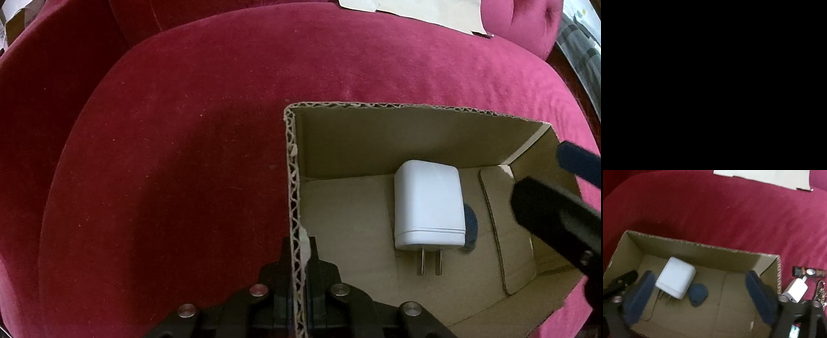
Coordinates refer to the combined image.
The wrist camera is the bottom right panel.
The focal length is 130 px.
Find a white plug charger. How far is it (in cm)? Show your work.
Pixel: (676, 282)
Edges: (662, 270), (690, 285)
Apparent span = sqrt((690 - 662)^2 + (285 - 270)^2) = 32 px
Physical span ≈ 4.4 cm
Distance from the camera = focal length * physical span / apparent span = 130 * 4.4 / 32 = 17.9 cm
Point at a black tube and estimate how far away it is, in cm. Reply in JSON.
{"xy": [809, 272], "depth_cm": 15.6}
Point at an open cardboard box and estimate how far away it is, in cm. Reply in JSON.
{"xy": [724, 250], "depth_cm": 14.1}
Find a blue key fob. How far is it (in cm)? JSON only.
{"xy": [697, 292], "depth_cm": 17.4}
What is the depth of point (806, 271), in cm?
15.9
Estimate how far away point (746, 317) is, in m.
0.149
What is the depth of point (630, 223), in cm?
27.2
